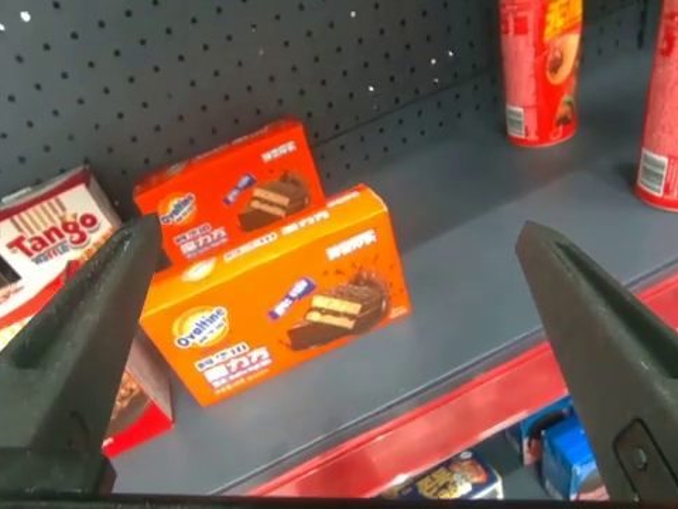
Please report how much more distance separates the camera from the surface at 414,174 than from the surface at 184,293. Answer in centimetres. Depth difference is 23.7 centimeters.
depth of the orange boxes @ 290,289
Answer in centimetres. Looks like 30.8 centimeters.
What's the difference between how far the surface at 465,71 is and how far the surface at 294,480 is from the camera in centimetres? I'd say 24.8 centimeters.
